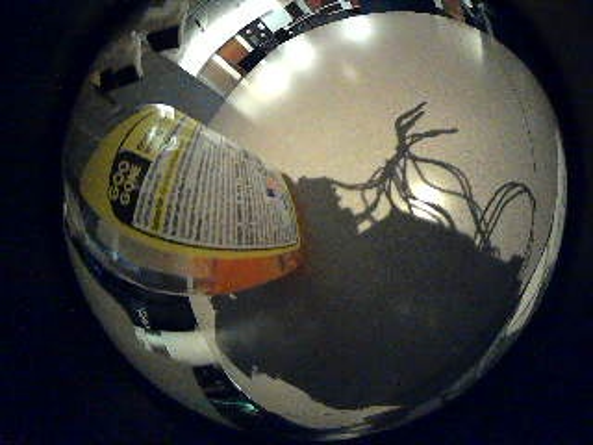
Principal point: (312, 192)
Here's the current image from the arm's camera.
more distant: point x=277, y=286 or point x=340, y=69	point x=340, y=69
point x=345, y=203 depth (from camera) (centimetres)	8.1
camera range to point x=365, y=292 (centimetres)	5.6
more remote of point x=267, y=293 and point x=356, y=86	point x=356, y=86
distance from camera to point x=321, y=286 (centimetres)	6.8
